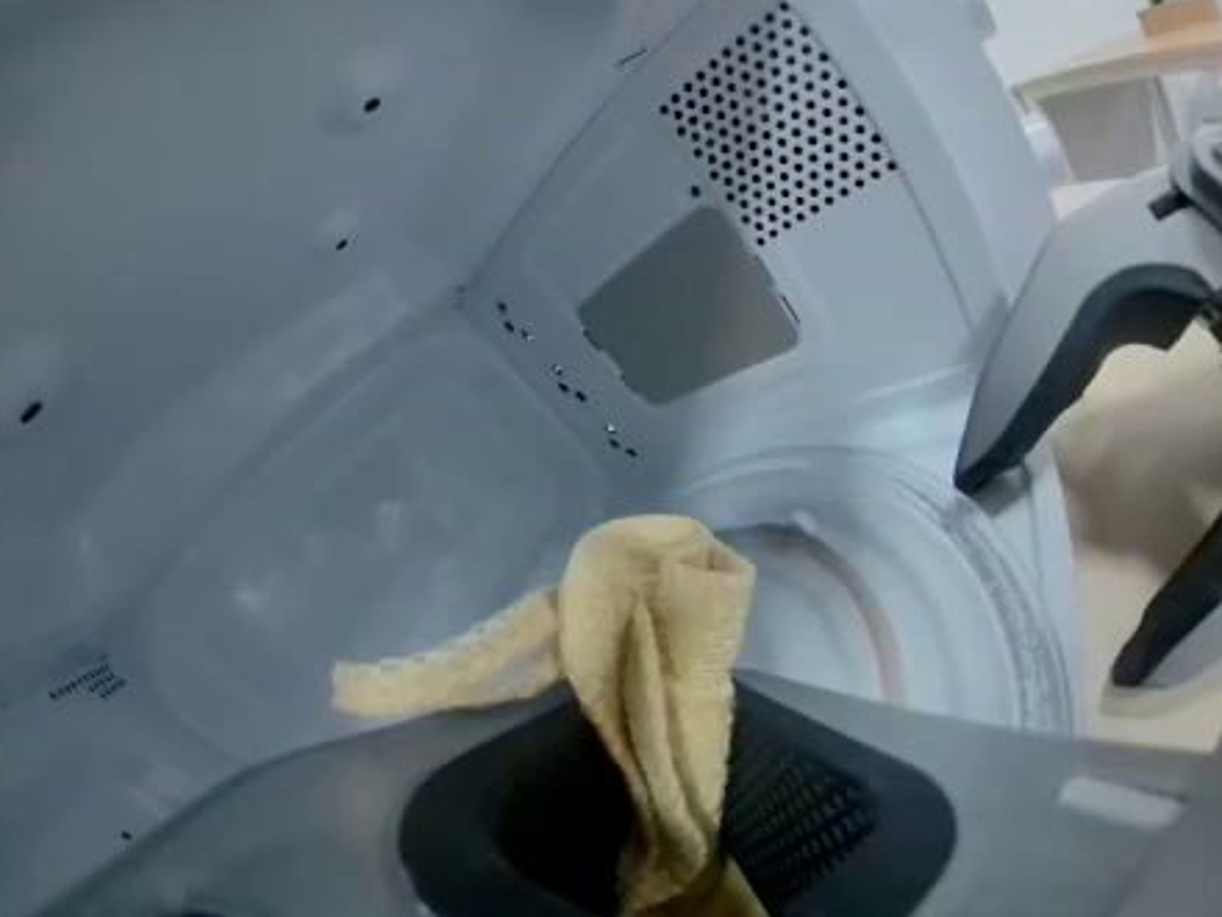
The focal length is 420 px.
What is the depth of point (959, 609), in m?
0.098
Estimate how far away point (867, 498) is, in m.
0.152
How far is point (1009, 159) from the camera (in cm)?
10.6
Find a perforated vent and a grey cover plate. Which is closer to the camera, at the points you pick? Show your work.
Perforated vent: at (767, 129), depth ≈ 11.7 cm
Grey cover plate: at (684, 307), depth ≈ 18.4 cm
Comparison: 11.7 < 18.4
Answer: perforated vent
